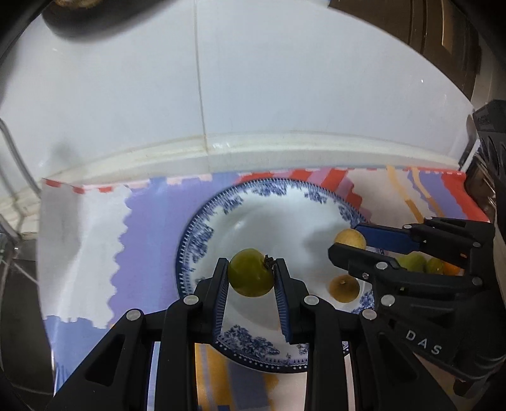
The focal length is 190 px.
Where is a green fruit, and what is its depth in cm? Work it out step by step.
Pixel: (250, 274)
Edge pixels: (249, 248), (251, 297)
Apparent size = √((251 - 249)² + (297 - 248)²) = 49 px
Physical size ≈ 3.0 cm
Distance = focal length · physical size / apparent size = 190 · 3.0 / 49 = 11.6 cm
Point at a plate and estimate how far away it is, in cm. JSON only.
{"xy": [292, 220], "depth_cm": 21.9}
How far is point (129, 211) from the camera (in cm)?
22.3
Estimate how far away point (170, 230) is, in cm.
20.9
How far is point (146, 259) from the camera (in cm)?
18.5
